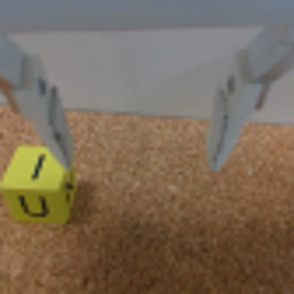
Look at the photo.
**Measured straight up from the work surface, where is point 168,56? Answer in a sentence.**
Point 168,56 is 5.2 centimeters above the work surface.

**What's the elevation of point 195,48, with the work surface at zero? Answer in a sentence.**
Point 195,48 is 6.0 centimeters above the work surface.

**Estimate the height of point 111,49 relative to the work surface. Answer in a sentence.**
Point 111,49 is 5.4 centimeters above the work surface.

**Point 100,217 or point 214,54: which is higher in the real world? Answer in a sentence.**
The one that's higher is point 214,54.

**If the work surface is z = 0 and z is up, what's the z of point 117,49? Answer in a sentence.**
Point 117,49 is 5.4 centimeters above the work surface.

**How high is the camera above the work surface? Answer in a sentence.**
The lens's height over the work surface is 20.7 centimeters.

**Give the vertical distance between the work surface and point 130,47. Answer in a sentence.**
Measured up from the work surface, point 130,47 is at 5.7 centimeters.

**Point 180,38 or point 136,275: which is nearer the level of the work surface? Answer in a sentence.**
The one that's lower is point 136,275.

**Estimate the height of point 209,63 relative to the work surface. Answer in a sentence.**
Measured up from the work surface, point 209,63 is at 4.8 centimeters.

